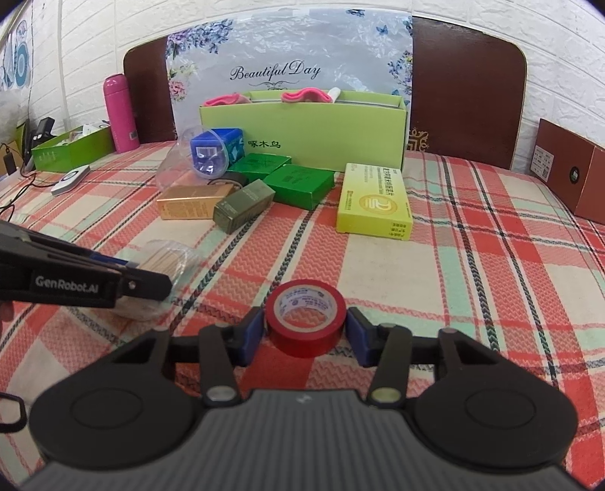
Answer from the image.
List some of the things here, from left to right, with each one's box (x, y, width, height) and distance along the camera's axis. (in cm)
white remote control: [51, 165, 39, 31]; 37.3 cm
pink bottle: [103, 74, 37, 79]; 49.0 cm
clear plastic bag: [112, 240, 89, 81]; 19.8 cm
yellow box: [156, 184, 78, 36]; 26.6 cm
blue box: [190, 128, 54, 41]; 31.9 cm
large light green box: [200, 91, 207, 80]; 30.4 cm
dark green box: [213, 180, 62, 54]; 23.6 cm
dark green box: [229, 153, 62, 29]; 33.1 cm
dark green box: [264, 165, 70, 45]; 27.8 cm
yellow box: [336, 163, 77, 77]; 25.6 cm

